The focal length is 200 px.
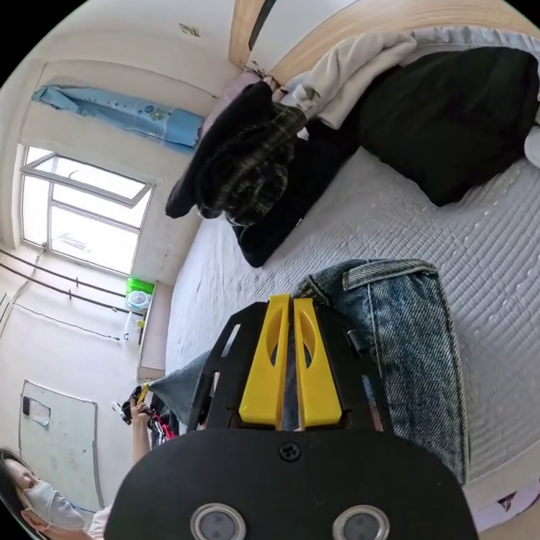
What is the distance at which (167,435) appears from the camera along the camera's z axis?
80.0cm

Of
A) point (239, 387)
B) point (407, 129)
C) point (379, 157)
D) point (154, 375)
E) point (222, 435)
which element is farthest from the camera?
point (154, 375)

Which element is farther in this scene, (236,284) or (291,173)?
(236,284)

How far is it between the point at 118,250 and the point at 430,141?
10.313 feet

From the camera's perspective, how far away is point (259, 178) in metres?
0.365

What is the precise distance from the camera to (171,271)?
8.049 ft

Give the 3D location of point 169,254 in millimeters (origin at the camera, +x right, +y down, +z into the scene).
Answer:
(-1215, -206, 2317)

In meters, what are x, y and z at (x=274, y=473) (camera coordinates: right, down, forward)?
(-0.001, 0.049, 0.034)

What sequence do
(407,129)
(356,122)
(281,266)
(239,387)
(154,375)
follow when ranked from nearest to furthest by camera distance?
(239,387) → (407,129) → (356,122) → (281,266) → (154,375)

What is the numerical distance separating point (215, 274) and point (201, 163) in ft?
2.231

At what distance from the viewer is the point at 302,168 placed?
1.199 ft

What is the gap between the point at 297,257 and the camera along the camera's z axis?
0.404 metres

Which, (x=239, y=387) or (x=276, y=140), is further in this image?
(x=276, y=140)

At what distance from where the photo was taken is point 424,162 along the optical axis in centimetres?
16.3

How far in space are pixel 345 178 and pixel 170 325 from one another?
2.105 metres

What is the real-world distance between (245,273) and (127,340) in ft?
7.345

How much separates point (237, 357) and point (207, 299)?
0.904 metres

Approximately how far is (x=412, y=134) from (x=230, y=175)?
28.9 centimetres

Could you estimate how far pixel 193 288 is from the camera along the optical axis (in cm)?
133.3

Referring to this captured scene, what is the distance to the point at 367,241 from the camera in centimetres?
26.1

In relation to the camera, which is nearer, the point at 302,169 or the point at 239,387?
the point at 239,387

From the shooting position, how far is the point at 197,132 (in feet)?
4.928

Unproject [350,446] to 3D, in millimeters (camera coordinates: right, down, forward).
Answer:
(20, 46, 37)
